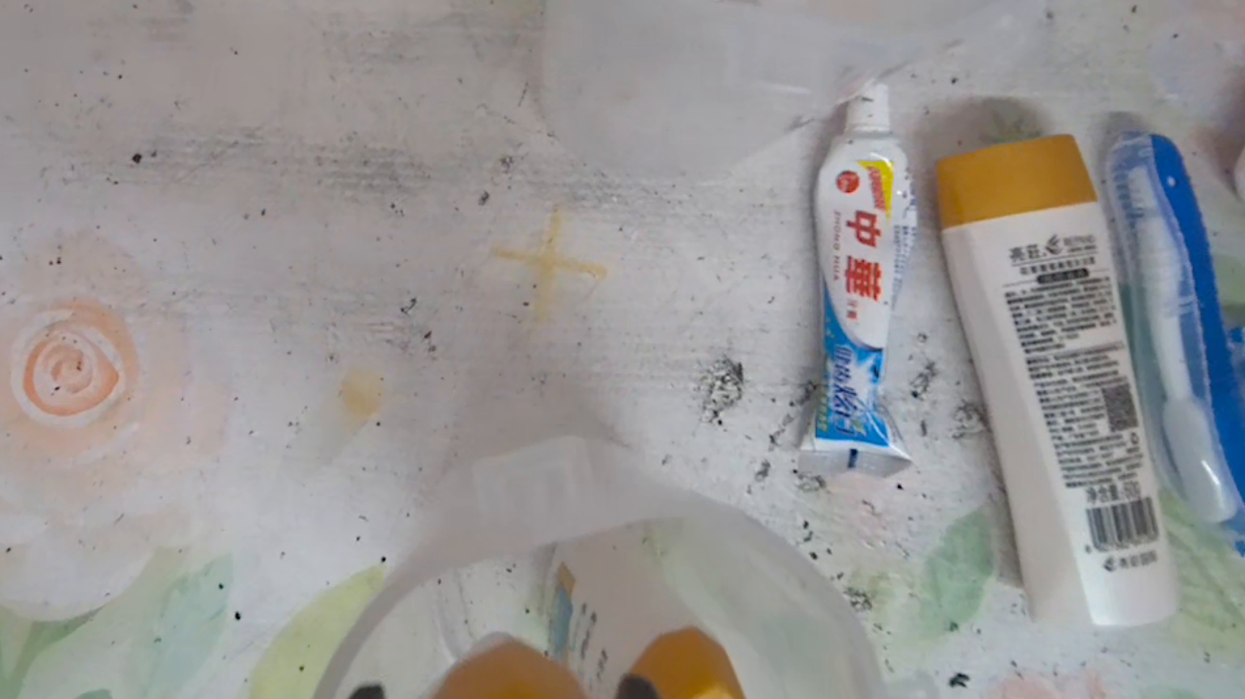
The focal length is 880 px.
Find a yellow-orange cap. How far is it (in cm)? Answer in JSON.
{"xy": [1028, 174], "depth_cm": 23.4}
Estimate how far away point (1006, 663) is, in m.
0.242
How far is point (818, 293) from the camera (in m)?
0.252
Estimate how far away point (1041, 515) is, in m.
0.224
